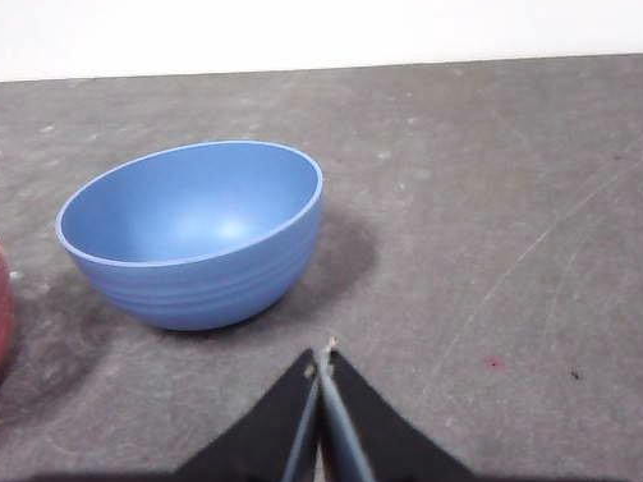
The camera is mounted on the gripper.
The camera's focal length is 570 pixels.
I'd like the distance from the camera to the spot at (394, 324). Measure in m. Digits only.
0.323

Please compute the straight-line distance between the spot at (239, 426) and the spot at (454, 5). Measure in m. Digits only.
0.713

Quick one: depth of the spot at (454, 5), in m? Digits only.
0.708

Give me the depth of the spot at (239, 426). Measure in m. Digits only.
0.092

